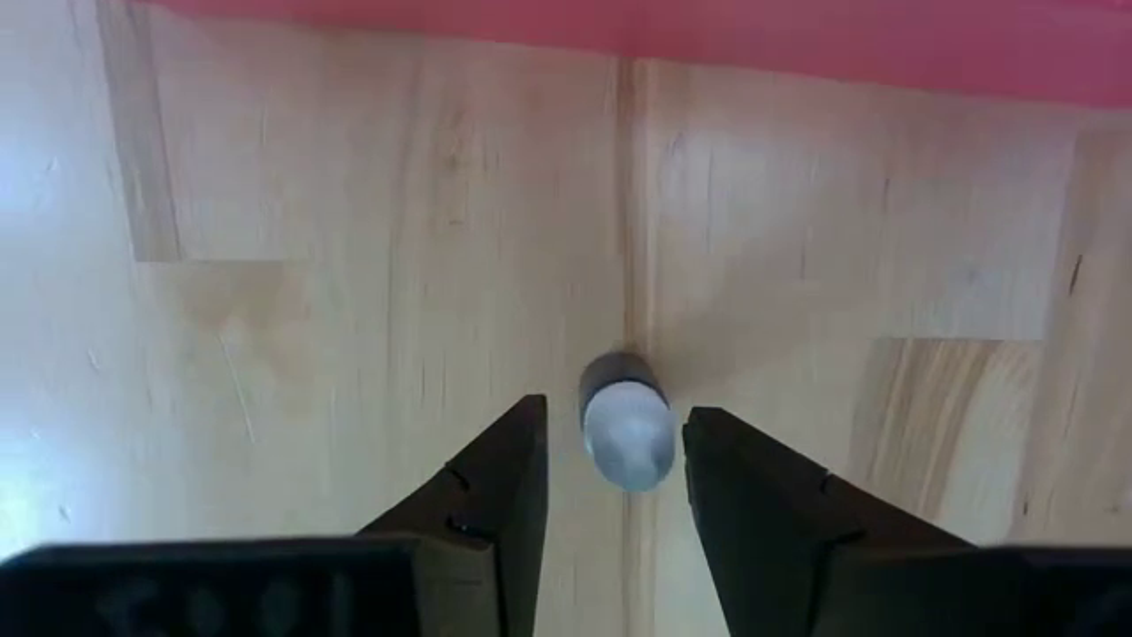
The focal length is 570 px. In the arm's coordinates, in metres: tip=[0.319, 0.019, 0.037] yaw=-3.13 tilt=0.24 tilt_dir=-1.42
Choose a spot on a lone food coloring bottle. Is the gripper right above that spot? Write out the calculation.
Lone food coloring bottle: at (623, 427)
Going straight down, the gripper lands at: (623, 423)
Offset right in the picture ≈ -0.001 m
Offset up in the picture ≈ 0.001 m
Picture right, in the arm's axes = (cos(yaw), sin(yaw)) = (cos(-3.13), sin(-3.13)) = (-1.000, -0.012)
Picture up, in the arm's axes = (-sin(yaw), cos(yaw)) = (0.012, -1.000)
Move = offset right * picture right + offset up * picture up = -0.001 * (-1.000, -0.012) + 0.001 * (0.012, -1.000) = (0.001, -0.001) m
New position = tip + move = (0.319, 0.019) + (0.001, -0.001) = (0.320, 0.018) m
Length of the move = sqrt(0.001^2 + (-0.001)^2) = 0.001 m
Lined up (within 0.02 m)? 0.001 < 0.02, so yes
